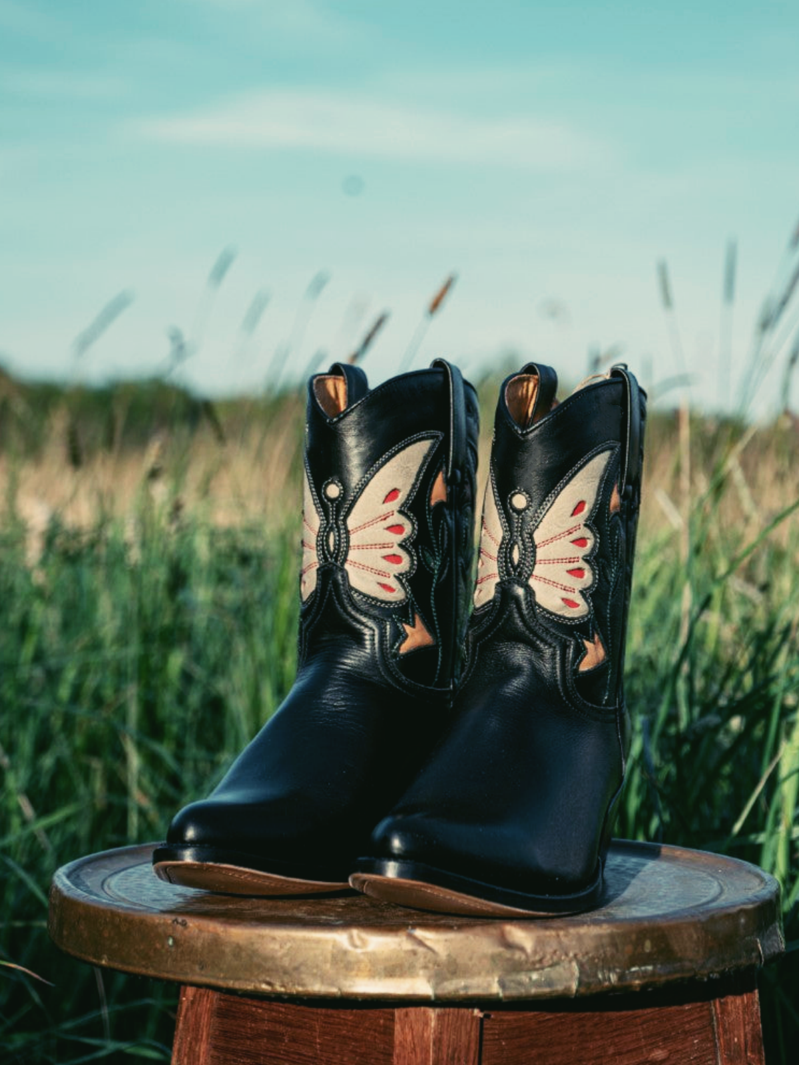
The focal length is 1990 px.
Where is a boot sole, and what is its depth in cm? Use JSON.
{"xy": [463, 892], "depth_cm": 85.3}
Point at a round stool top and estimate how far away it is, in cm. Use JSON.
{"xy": [423, 947], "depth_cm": 82.8}
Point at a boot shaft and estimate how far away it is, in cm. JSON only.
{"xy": [564, 524], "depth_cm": 97.1}
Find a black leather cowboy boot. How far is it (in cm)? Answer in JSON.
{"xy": [534, 671], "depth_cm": 96.4}
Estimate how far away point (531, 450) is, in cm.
97.0
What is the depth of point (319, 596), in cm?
102.4
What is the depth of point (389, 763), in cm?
97.1
